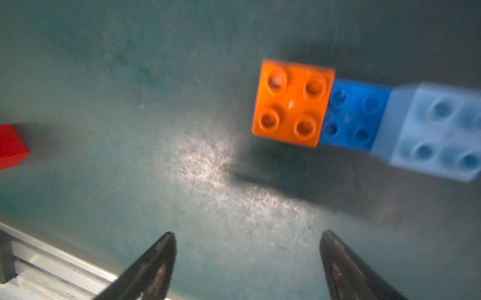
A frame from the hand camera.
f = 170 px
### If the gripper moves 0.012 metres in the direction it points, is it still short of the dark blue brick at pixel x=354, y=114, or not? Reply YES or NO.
YES

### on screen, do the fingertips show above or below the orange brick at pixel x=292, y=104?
below

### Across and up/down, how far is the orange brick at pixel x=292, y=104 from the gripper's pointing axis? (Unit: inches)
0.9 inches right, 2.8 inches up

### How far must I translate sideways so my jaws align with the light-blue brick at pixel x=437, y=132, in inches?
3.1 inches right

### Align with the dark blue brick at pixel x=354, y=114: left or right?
right

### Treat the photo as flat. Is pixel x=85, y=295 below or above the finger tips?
below

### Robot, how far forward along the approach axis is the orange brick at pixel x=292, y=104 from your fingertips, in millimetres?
15 millimetres

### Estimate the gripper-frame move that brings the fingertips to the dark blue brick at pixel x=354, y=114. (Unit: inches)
2.3 inches right, 2.5 inches up, 0.9 inches forward

